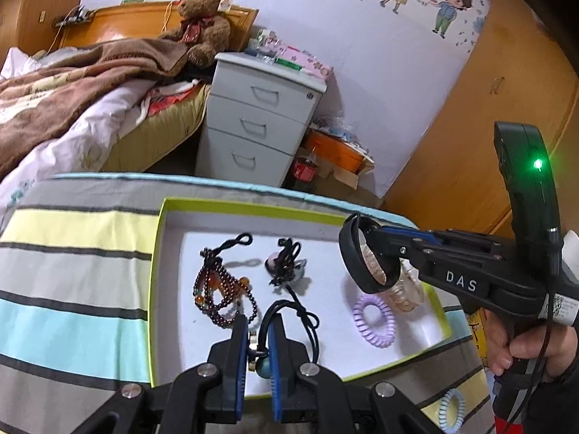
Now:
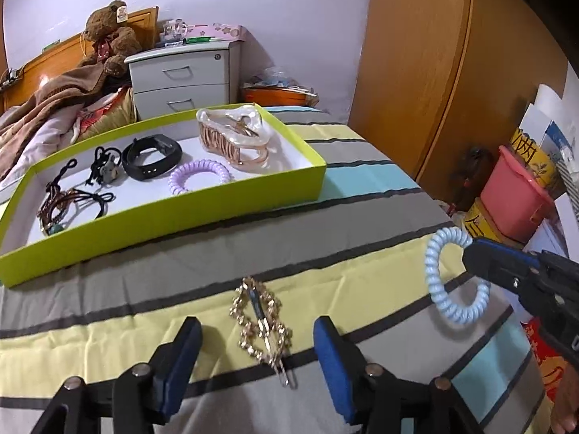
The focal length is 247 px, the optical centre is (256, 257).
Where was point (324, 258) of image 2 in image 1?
[432, 396]
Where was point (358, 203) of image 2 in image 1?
[446, 352]
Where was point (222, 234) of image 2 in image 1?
[390, 377]
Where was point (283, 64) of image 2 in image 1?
[354, 119]
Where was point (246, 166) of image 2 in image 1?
[400, 310]
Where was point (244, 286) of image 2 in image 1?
hidden
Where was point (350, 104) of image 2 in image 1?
[396, 176]
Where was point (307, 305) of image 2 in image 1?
hidden
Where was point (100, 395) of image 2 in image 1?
on the gripper
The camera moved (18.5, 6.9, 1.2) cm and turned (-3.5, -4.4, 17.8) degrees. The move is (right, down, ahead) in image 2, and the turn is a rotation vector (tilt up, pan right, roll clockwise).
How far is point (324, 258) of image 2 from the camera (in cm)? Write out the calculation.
Match in image 1: (432, 396)
Lens distortion: too large to triangulate
Depth by eye ~ 15.5 cm
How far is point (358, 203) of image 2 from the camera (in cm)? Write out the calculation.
Match in image 1: (446, 352)
Lens distortion: too large to triangulate
Depth by eye ~ 19.0 cm
